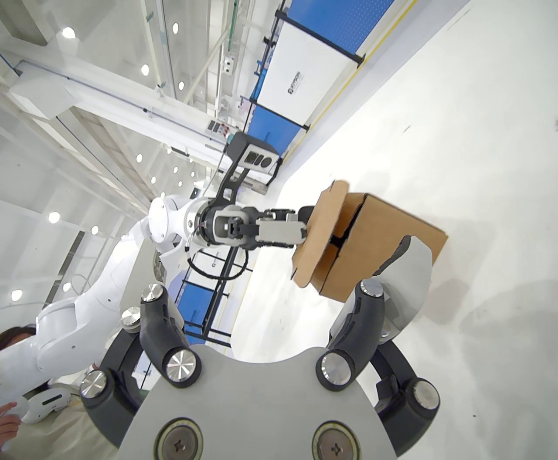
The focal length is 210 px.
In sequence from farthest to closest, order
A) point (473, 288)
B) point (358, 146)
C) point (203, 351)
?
1. point (358, 146)
2. point (473, 288)
3. point (203, 351)

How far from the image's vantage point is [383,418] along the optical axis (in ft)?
0.20

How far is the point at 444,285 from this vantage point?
146 mm

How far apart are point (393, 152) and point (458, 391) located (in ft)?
0.81

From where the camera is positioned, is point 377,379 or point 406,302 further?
point 377,379

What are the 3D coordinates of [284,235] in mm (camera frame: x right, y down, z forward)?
(14, 10, 201)

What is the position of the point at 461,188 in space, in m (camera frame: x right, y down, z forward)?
(0.157, -0.030, 0.159)

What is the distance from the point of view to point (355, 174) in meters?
0.34

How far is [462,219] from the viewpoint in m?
0.15

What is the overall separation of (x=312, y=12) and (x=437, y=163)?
294.9 cm

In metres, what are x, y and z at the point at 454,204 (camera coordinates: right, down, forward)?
(0.152, -0.017, 0.161)

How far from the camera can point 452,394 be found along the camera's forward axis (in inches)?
4.49

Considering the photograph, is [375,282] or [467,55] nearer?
[375,282]

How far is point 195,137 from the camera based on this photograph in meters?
3.40

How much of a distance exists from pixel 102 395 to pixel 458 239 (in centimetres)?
21.6

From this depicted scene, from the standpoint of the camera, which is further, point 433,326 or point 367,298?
point 433,326

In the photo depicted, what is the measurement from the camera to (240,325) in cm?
64.2

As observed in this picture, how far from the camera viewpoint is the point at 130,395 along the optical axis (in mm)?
64

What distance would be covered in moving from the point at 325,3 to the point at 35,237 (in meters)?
5.37

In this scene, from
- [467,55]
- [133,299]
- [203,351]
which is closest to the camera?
[203,351]

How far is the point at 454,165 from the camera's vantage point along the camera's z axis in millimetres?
172

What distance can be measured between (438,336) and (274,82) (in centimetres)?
350.0

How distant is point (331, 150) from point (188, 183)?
5.39 meters
